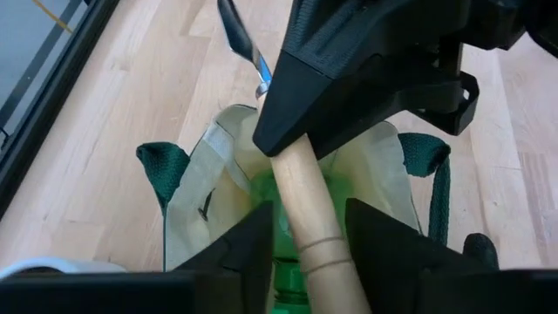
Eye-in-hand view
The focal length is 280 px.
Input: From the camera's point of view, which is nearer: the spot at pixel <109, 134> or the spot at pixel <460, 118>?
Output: the spot at pixel <460, 118>
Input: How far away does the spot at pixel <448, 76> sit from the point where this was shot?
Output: roughly 11.5 centimetres
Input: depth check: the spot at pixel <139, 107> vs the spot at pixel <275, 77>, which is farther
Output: the spot at pixel <139, 107>
